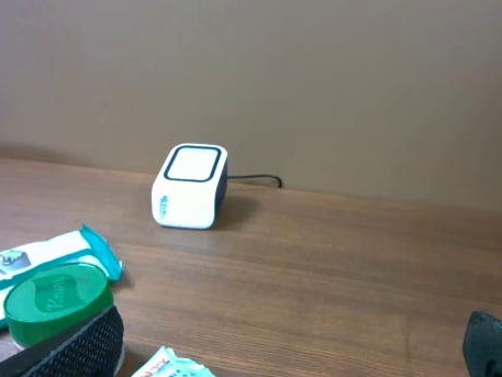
Q1. What forward advance puts the fingertips level with the green round lid located at (63, 296)? A rough figure will do. Don't use digits.
A1. five inches

Q2. Is the packet located at (170, 375) positioned less than 4 inches from the arm's fingertips?
A2. no

Q3. Is the green round lid located at (63, 296) positioned to the left or right of the gripper in this frame?
A3. left

